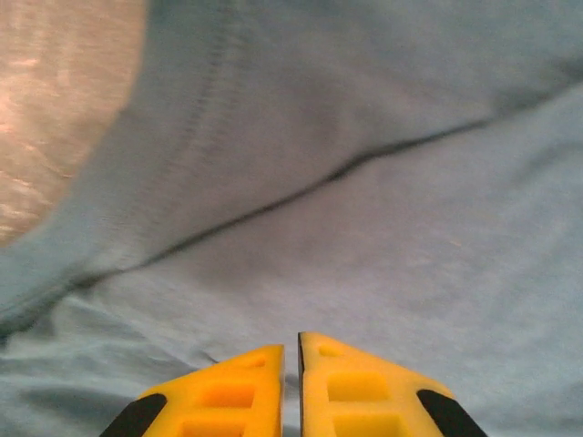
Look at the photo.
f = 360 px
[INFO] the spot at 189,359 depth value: 0.138 m.
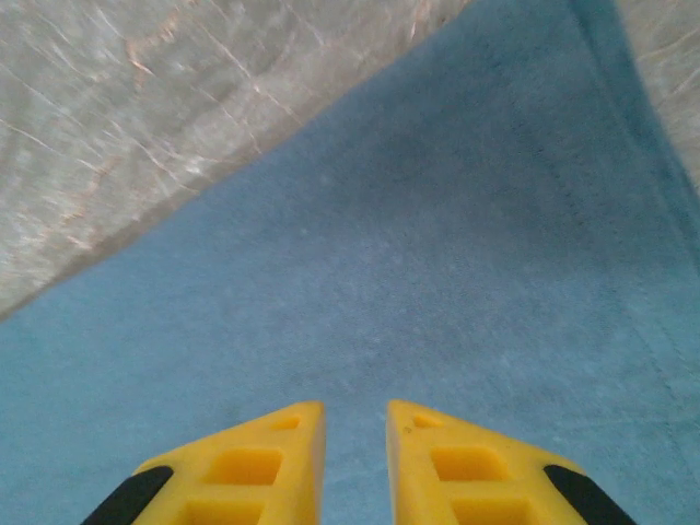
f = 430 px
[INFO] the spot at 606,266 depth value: 0.121 m.
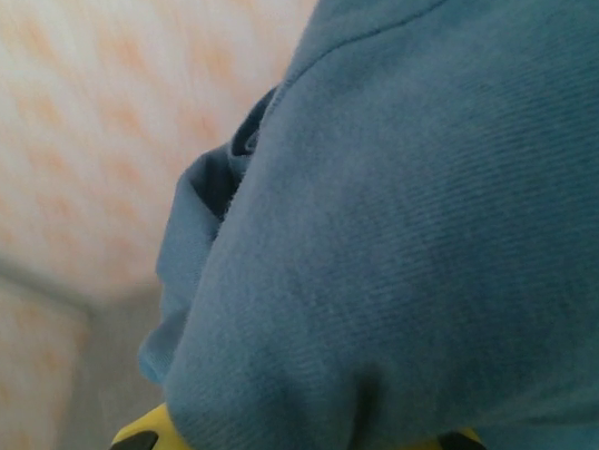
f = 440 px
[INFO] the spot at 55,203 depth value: 0.648 m.
